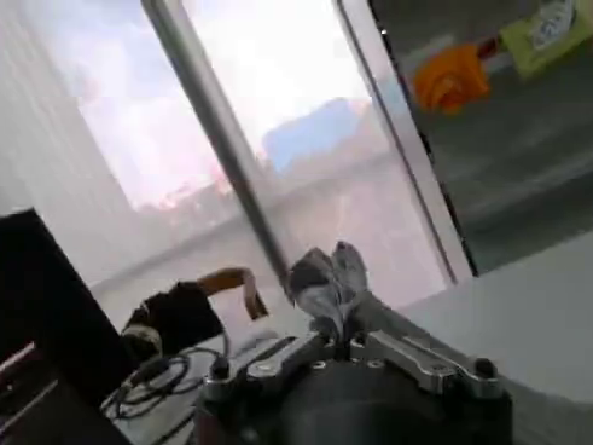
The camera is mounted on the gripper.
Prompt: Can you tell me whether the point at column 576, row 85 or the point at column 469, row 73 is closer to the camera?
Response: The point at column 469, row 73

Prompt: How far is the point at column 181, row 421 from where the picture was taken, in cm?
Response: 64 cm

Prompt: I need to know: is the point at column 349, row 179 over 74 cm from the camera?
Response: Yes

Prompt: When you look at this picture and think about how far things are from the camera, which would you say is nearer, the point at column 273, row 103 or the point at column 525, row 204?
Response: The point at column 525, row 204

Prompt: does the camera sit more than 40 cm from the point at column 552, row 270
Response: Yes

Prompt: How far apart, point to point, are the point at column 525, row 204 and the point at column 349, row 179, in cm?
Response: 70 cm

